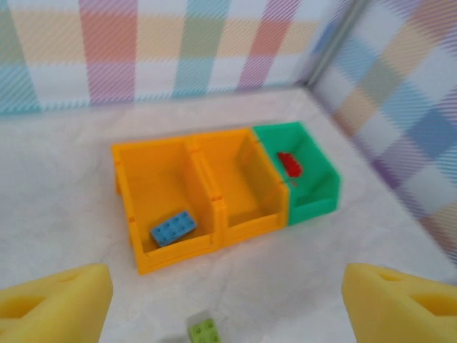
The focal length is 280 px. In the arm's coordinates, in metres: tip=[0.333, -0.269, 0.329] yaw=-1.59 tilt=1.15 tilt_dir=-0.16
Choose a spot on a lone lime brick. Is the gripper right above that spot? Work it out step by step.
Lone lime brick: pixel (205, 330)
Spot straight below the gripper: below the image
Offset right in the image ≈ 0.065 m
Offset up in the image ≈ 0.033 m
Image right, in the arm's axes = (cos(yaw), sin(yaw)) = (cos(-1.59), sin(-1.59)) = (-0.019, -1.000)
Image up, in the arm's axes = (-sin(yaw), cos(yaw)) = (1.000, -0.019)
Move = offset right × image right + offset up × image up = 0.065 × (-0.019, -1.000) + 0.033 × (1.000, -0.019) = (0.032, -0.066) m
Goal = tip + move = (0.333, -0.269) + (0.032, -0.066) = (0.365, -0.335) m
Distance to move = √(0.032² + (-0.066)²) = 0.073 m
Lined up (within 0.02 m)? 0.073 ≥ 0.02, so no
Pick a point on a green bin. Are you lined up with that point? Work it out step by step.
Green bin: pixel (314, 204)
Spot straight below the gripper: below the image
Offset right in the image ≈ 0.247 m
Offset up in the image ≈ 0.232 m
Image right, in the arm's axes = (cos(yaw), sin(yaw)) = (cos(-1.59), sin(-1.59)) = (-0.019, -1.000)
Image up, in the arm's axes = (-sin(yaw), cos(yaw)) = (1.000, -0.019)
Move = offset right × image right + offset up × image up = 0.247 × (-0.019, -1.000) + 0.232 × (1.000, -0.019) = (0.227, -0.251) m
Goal = tip + move = (0.333, -0.269) + (0.227, -0.251) = (0.560, -0.520) m
Distance to move = √(0.227² + (-0.251)²) = 0.338 m
Lined up (within 0.02 m)? 0.338 ≥ 0.02, so no
